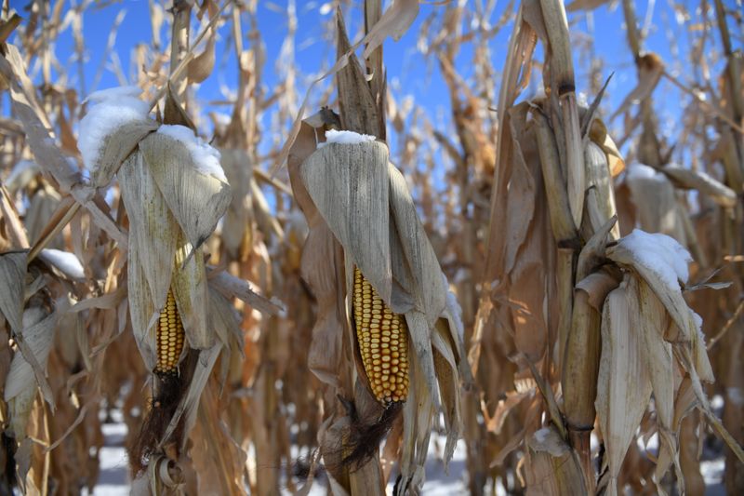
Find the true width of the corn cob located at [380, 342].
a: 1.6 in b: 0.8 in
a: 1.6 in
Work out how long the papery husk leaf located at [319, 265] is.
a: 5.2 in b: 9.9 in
b: 9.9 in
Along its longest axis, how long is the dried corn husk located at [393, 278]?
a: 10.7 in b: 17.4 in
a: 10.7 in
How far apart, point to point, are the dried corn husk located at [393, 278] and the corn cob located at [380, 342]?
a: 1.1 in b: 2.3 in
b: 2.3 in
